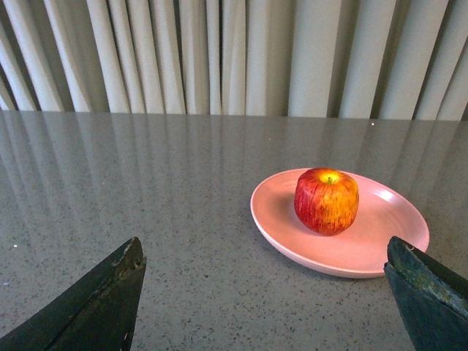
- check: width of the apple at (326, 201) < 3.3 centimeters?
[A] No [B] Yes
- [A]
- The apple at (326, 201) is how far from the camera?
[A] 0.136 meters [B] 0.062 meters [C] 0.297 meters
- [C]
